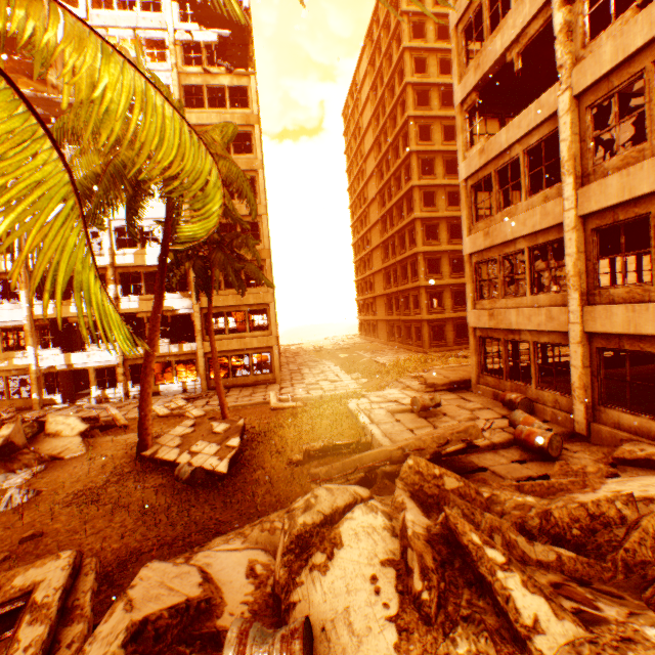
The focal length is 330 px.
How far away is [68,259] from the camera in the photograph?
2303 millimetres

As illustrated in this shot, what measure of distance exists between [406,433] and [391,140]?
32762mm

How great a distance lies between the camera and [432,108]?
30.0 meters

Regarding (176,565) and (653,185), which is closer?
(176,565)

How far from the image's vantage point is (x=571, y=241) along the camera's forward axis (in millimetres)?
8633

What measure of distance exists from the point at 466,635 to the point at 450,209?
32.2 m

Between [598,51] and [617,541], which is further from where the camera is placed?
[598,51]

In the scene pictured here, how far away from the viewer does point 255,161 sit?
72.8ft

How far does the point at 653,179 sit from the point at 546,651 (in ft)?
28.0

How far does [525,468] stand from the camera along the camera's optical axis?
737 cm

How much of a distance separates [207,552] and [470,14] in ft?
60.2

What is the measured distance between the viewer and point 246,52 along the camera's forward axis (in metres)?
27.5

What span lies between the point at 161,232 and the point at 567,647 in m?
24.5

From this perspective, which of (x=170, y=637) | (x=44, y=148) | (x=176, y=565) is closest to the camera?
(x=44, y=148)

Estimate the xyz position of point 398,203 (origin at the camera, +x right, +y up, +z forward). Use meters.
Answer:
(7.30, 12.76, 33.59)

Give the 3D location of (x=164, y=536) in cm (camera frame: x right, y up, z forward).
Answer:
(-356, -457, 715)

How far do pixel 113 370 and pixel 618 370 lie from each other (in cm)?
3542

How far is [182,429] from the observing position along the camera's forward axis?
12.2 meters

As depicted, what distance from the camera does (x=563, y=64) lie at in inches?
334

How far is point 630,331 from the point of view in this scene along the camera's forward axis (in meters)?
7.43

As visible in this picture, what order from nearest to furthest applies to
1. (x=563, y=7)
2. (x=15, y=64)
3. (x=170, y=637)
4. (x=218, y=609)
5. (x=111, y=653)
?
1. (x=111, y=653)
2. (x=170, y=637)
3. (x=218, y=609)
4. (x=563, y=7)
5. (x=15, y=64)

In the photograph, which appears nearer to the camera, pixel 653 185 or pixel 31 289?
pixel 31 289

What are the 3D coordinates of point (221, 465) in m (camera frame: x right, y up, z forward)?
(-3.17, -4.12, 9.80)
